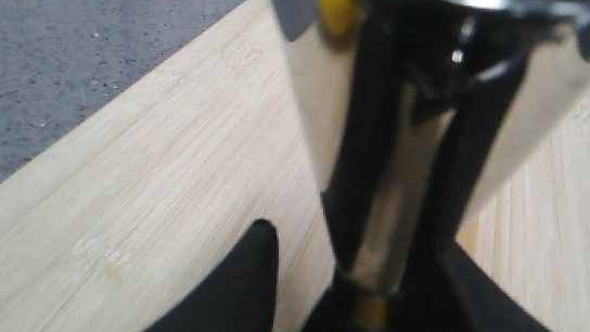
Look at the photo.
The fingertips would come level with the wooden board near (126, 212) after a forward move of 5.2 centimetres.
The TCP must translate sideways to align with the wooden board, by 6.9 centimetres left.
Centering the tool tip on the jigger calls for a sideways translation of 0.9 centimetres right.
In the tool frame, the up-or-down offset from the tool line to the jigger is 6.3 centimetres up.
